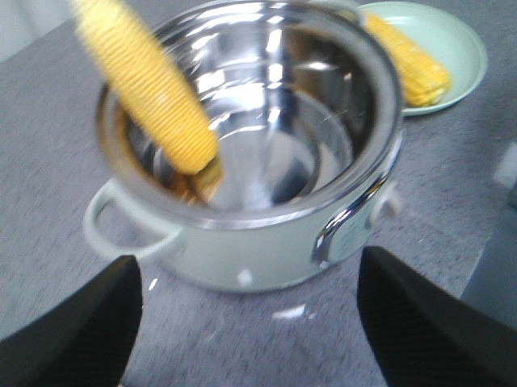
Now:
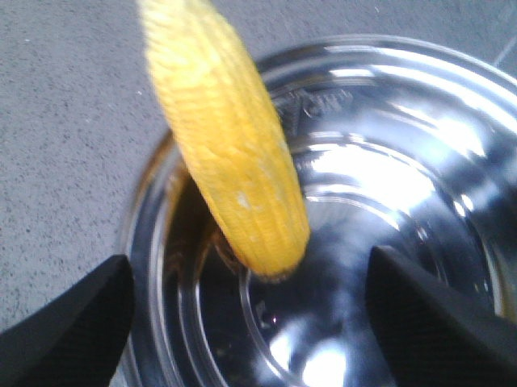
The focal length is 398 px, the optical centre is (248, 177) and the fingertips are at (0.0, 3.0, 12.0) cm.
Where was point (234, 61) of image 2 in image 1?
[127, 10]
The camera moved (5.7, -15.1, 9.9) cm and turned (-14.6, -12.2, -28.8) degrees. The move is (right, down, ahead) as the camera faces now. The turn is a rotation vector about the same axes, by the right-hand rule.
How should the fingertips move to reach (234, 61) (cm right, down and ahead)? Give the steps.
Match in image 1: (127, 10)
Lens distortion: small
Without the rotation = (127, 10) rotated by (14.6, 12.2, 28.8) degrees = (335, -142)
Parallax in y = -142 - 61 = -203 px
Pixels from centre = -142 - 177 = -319 px
Depth = (focal length * move down - pixels from centre * move ahead) / parallax = (398 * (-15.1) - (-319) * 9.9) / (-203) = (-6009.8 - (-3158.1)) / (-203) = -2851.7 / (-203) = 14.0 cm
Right of the camera = (x - centre x) * depth / focal length = (234 - 248) * 14.0 / 398 = -0.5 cm
Down from the camera = (y - centre y) * depth / focal length = (61 - 177) * 14.0 / 398 = -4.1 cm
From the fingertips = (right, down, depth) - fingertips = (-0.5, -4.1, 14.0) - (0.0, 3.0, 12.0) = (-0.5, -7.1, 2.0) cm
Would the fingertips close on that exact spot? no
